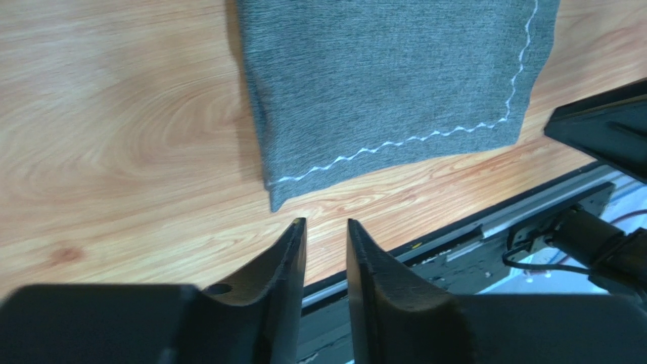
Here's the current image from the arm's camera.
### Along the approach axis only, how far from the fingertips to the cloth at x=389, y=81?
13 cm

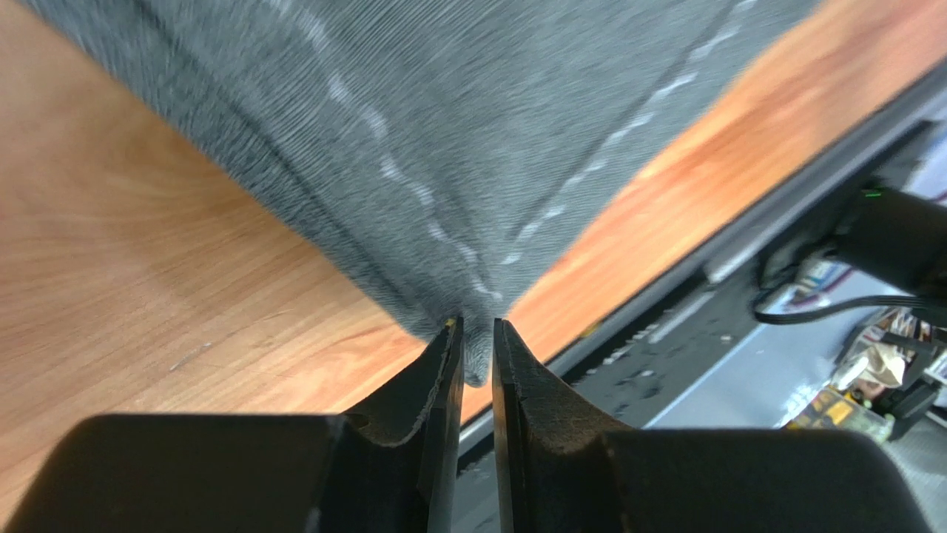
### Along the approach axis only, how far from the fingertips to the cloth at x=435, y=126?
4 cm

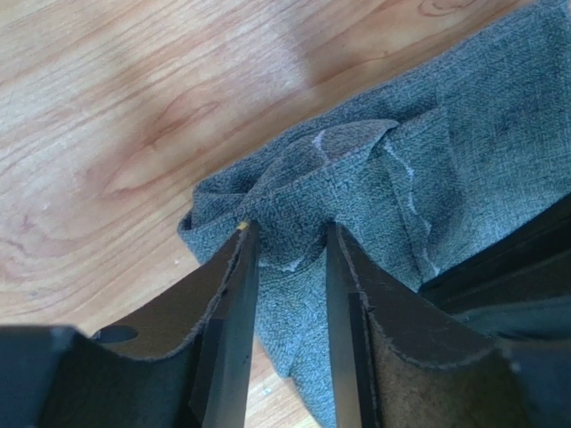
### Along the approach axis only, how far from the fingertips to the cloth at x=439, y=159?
4 cm

